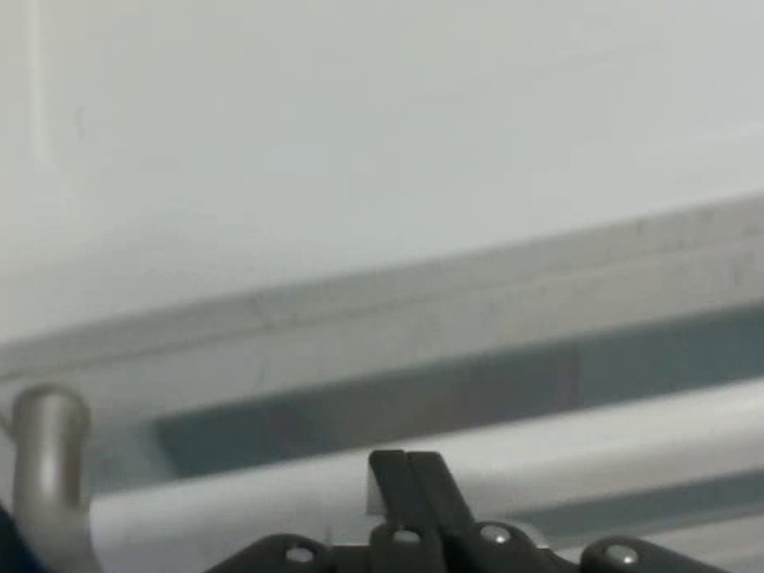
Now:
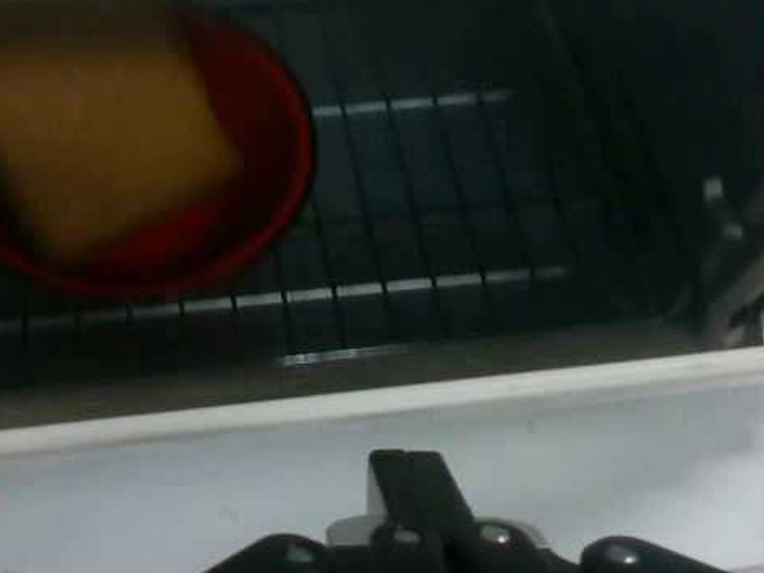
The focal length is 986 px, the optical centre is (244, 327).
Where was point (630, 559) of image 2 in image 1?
on the gripper
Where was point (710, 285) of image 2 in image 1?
out of view
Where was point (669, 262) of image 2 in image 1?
out of view
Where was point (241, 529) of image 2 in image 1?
out of view
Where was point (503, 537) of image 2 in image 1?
on the gripper
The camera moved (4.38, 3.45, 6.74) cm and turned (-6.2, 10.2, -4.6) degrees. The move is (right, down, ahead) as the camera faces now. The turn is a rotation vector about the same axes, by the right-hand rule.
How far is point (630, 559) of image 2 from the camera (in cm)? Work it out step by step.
Match in image 1: it moves with the camera, so can't triangulate
Depth ≈ 13.2 cm
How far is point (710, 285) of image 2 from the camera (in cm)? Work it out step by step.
Match in image 1: out of view, so can't triangulate
Depth ≈ 43.6 cm
